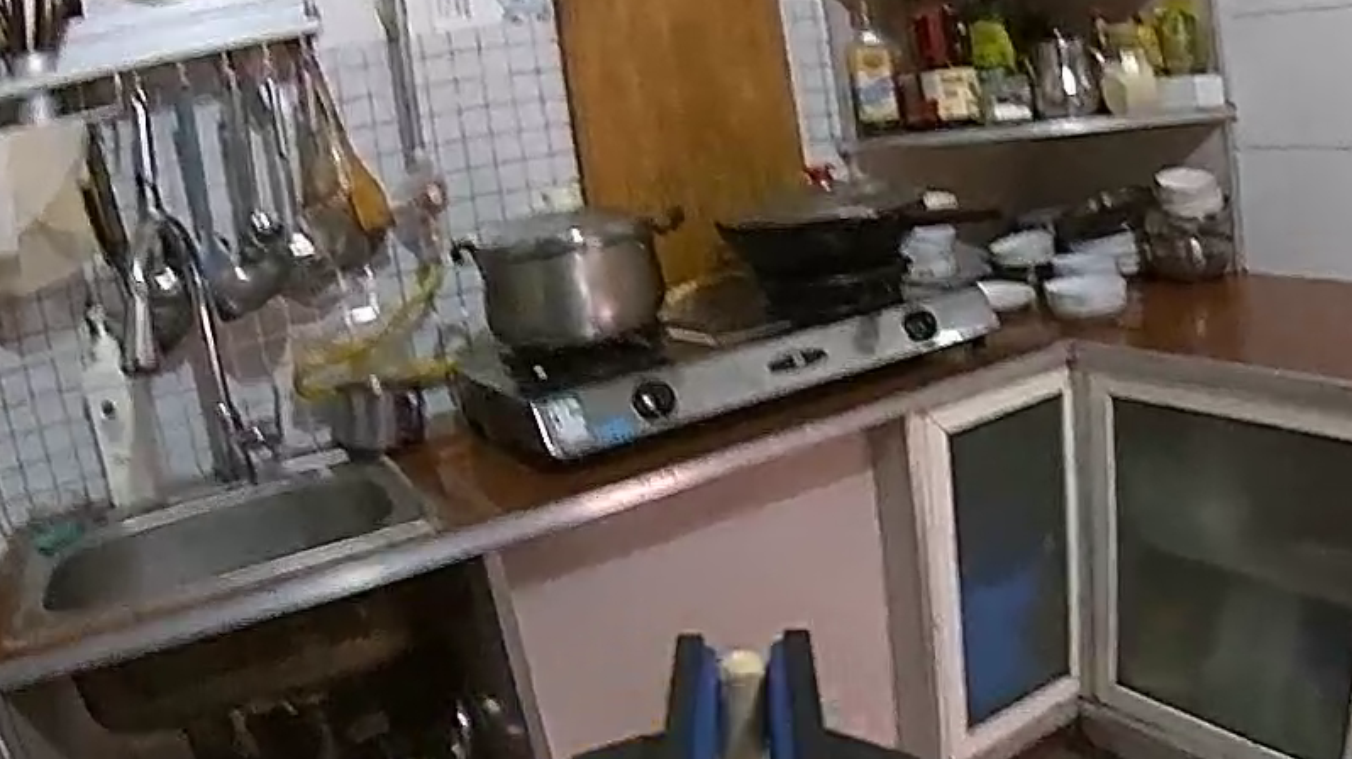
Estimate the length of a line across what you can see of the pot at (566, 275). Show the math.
Actual size ≈ 17.5 cm
Opposite edges: (568, 211), (581, 348)
Size in the image = √((581 − 568)² + (348 − 211)²) = 138 px
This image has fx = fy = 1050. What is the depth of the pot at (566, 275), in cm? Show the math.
Depth = focal length × actual size ÷ size in the image = 1050 × 17.5 ÷ 138 = 133.2 cm
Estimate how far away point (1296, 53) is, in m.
1.60
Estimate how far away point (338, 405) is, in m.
1.47
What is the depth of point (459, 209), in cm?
159.6
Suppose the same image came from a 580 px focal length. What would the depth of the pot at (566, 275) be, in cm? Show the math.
Depth = focal length × actual size ÷ size in the image = 580 × 17.5 ÷ 138 = 73.6 cm
